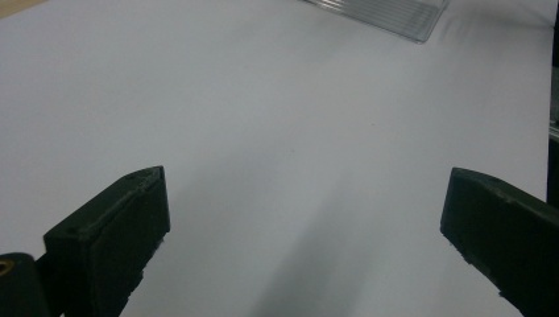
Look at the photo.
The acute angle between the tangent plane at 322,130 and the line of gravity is 90°.
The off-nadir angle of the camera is 35°.
